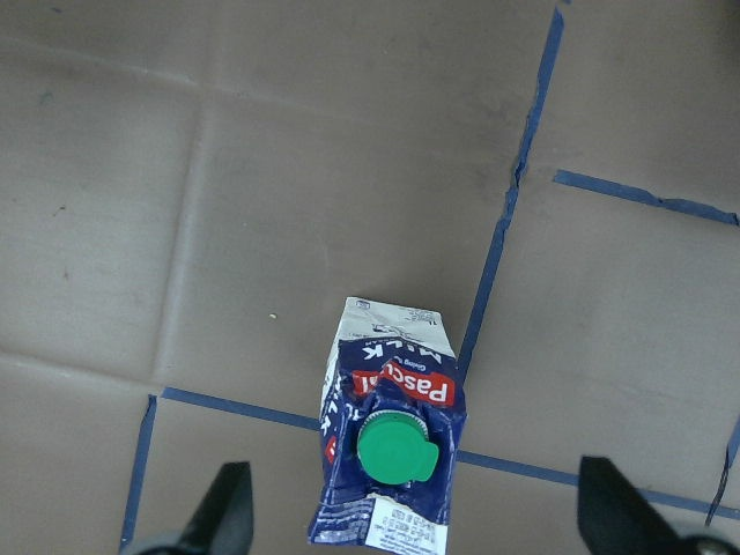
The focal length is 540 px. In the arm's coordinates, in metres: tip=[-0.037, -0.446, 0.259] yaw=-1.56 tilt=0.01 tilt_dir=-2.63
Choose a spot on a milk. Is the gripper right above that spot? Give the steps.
Milk: at (387, 452)
Spot straight below the gripper: (396, 372)
Offset right in the image ~ -0.005 m
Offset up in the image ~ -0.028 m
Image right, in the arm's axes = (cos(yaw), sin(yaw)) = (cos(-1.56), sin(-1.56)) = (0.011, -1.000)
Image up, in the arm's axes = (-sin(yaw), cos(yaw)) = (1.000, 0.011)
Move = offset right * image right + offset up * image up = -0.005 * (0.011, -1.000) + (-0.028) * (1.000, 0.011) = (-0.028, 0.005) m
Target = tip + move = (-0.037, -0.446) + (-0.028, 0.005) = (-0.065, -0.441) m
Length of the move = sqrt((-0.028)**2 + 0.005**2) = 0.028 m
Lined up (within 0.02 m)? 0.028 >= 0.02, so no
